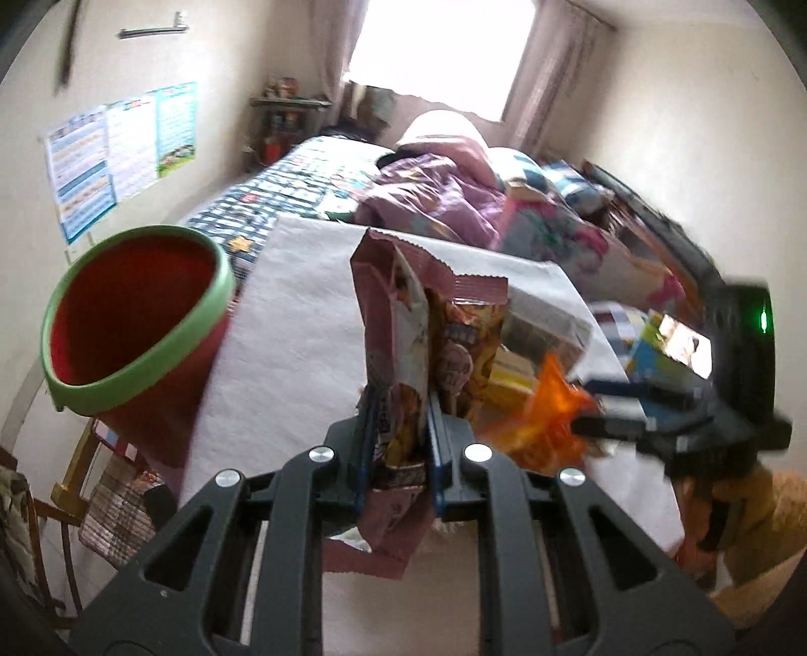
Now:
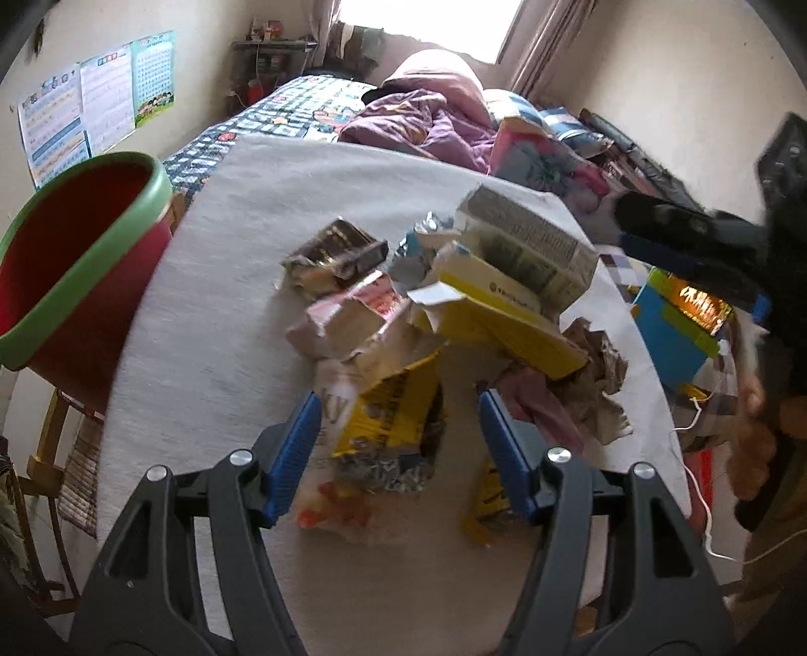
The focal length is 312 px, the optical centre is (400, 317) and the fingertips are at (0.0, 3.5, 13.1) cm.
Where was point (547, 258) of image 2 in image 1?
[551, 330]
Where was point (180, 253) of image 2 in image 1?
[242, 330]
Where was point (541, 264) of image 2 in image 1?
[546, 336]
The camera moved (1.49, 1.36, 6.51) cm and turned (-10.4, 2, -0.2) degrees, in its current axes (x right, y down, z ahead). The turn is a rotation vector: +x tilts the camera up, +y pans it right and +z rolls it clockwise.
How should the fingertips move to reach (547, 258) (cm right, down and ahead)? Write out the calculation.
Match in image 1: (551, 330)
Lens distortion: too large to triangulate
Depth ≈ 19.7 cm
Right of the camera ≈ 10.2 cm
Down from the camera ≈ -4.1 cm
Offset = (right, down, depth) − fingertips = (10.2, -4.1, 19.7) − (0.0, 3.5, 13.1) = (10.2, -7.6, 6.6) cm
If I closed now, would that point be between the fingertips? no
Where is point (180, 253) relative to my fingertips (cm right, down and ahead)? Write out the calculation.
Match in image 1: (242, 330)
Lens distortion: too large to triangulate
Depth ≈ 20.4 cm
Right of the camera ≈ -18.1 cm
Down from the camera ≈ -5.2 cm
Offset = (right, down, depth) − fingertips = (-18.1, -5.2, 20.4) − (0.0, 3.5, 13.1) = (-18.1, -8.7, 7.3) cm
If I closed now, would that point be between the fingertips? no
